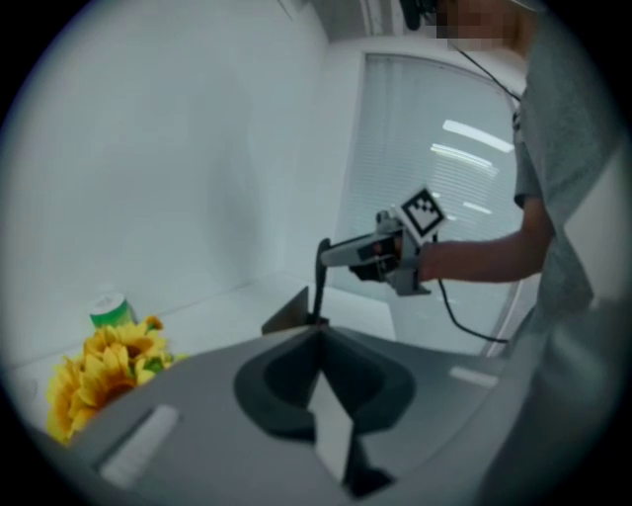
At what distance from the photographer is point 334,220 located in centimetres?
72.7

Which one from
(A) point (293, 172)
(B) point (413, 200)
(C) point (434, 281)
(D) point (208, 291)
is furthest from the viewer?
(A) point (293, 172)

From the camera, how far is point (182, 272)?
0.333 meters

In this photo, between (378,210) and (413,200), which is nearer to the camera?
(413,200)

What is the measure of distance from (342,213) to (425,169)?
471 millimetres

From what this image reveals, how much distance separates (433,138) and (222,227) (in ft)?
3.372

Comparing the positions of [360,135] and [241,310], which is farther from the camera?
[360,135]

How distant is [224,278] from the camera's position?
19.05 inches

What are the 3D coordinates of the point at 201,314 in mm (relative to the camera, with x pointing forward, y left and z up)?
(342, 328, -175)

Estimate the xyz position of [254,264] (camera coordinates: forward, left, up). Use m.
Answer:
(0.623, 0.278, -0.050)

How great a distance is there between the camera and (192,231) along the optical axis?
34.4 cm

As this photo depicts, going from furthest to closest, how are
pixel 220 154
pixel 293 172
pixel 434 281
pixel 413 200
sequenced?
pixel 293 172 → pixel 434 281 → pixel 220 154 → pixel 413 200

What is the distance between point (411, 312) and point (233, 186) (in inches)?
37.93

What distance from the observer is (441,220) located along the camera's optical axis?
168mm

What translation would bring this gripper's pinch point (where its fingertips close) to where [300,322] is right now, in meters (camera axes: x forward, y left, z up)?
(0.164, 0.041, -0.083)

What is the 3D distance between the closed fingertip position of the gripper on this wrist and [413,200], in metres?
0.183

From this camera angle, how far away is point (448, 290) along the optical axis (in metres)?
0.597

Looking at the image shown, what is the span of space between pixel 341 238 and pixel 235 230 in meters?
0.475

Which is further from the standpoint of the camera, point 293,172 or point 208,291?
point 293,172

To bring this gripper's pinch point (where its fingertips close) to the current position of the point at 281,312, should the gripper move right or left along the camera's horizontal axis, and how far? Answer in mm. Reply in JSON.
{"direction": "left", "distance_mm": 60}

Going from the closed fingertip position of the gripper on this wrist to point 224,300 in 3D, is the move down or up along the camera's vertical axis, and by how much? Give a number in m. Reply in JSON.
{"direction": "down", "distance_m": 0.108}

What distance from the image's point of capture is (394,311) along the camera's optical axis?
0.694 meters

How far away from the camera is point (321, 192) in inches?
28.59

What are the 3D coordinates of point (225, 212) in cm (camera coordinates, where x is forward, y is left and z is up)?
(43.9, 30.4, 13.2)

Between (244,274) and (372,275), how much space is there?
517 millimetres

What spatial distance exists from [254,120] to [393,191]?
0.659 m

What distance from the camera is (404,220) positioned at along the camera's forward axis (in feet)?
0.574
